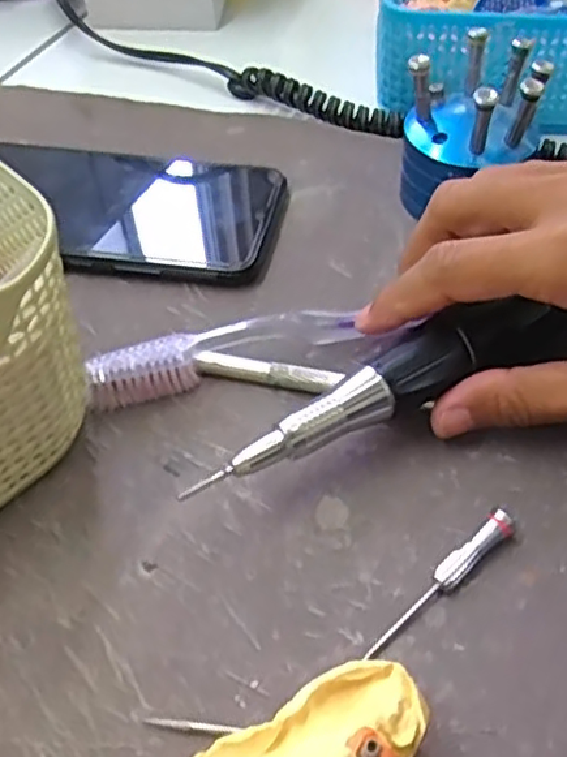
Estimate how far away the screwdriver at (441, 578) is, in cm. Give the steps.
Edges: (364, 659), (511, 516)
Real size parallel to the image plane ~ 5.9 cm
Size in pixels = sqrt((511 - 364)**2 + (659 - 516)**2) = 205 px
Focal length ~ 790 px
Distance = focal length * real size / size in pixels = 790 * 5.9 / 205 = 22.7 cm
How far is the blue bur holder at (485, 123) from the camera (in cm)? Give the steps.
Edges: (418, 54), (418, 219)
Real size parallel to the image plane ~ 7.2 cm
Size in pixels = 219 - 54 = 165 px
Distance = focal length * real size / size in pixels = 790 * 7.2 / 165 = 34.5 cm
